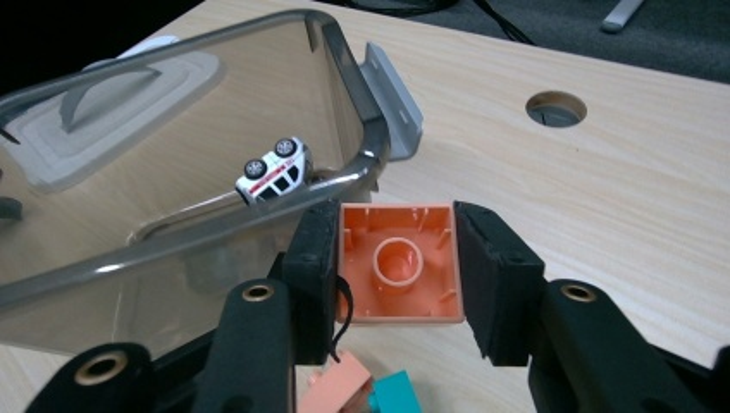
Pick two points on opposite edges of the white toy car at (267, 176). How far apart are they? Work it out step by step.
True size ~ 6.1 cm
Edges: (242, 194), (309, 150)
Size in pixels = sqrt((309 - 242)**2 + (194 - 150)**2) = 80 px
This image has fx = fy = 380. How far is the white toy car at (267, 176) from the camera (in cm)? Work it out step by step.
Distance from the camera = focal length * true size / size in pixels = 380 * 6.1 / 80 = 29.0 cm
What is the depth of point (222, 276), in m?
0.19
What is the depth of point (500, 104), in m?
0.34
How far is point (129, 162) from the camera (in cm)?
29.3
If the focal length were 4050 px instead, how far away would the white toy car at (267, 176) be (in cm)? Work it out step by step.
Distance from the camera = focal length * true size / size in pixels = 4050 * 6.1 / 80 = 308.8 cm
